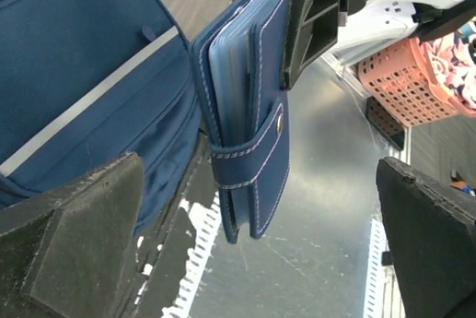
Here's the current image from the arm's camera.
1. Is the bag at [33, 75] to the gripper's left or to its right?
left
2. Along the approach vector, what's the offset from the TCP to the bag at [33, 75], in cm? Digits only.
15.1
